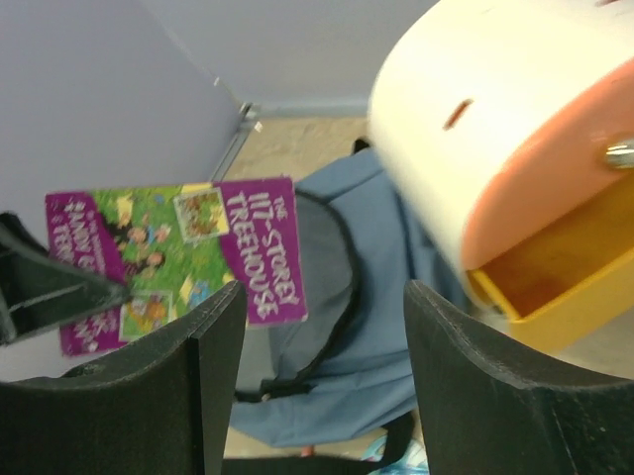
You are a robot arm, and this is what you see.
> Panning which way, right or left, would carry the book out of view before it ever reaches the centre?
Right.
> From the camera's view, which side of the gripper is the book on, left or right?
Left.
